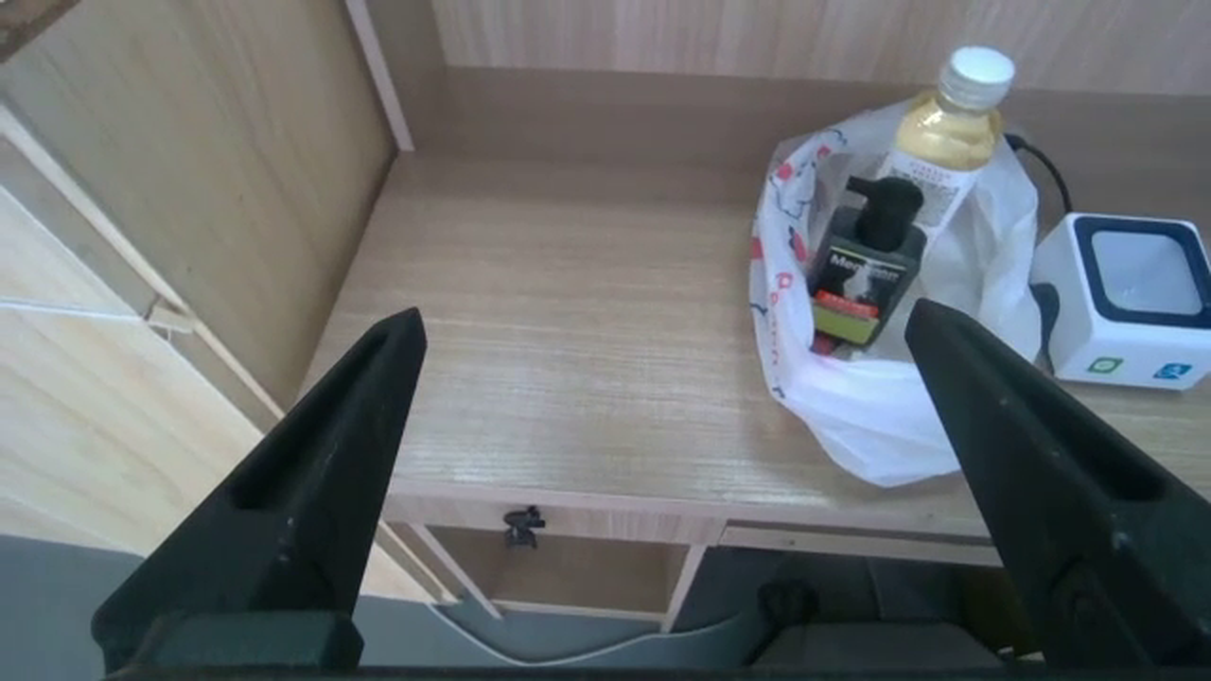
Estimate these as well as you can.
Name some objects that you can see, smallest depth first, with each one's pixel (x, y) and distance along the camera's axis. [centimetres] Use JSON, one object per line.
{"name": "white plastic bag", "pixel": [873, 411], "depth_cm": 37.3}
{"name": "clear bottle with white cap", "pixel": [950, 131], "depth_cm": 40.2}
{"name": "black pump bottle", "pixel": [867, 258], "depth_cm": 40.9}
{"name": "white electronic device", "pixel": [1134, 294], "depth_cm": 43.8}

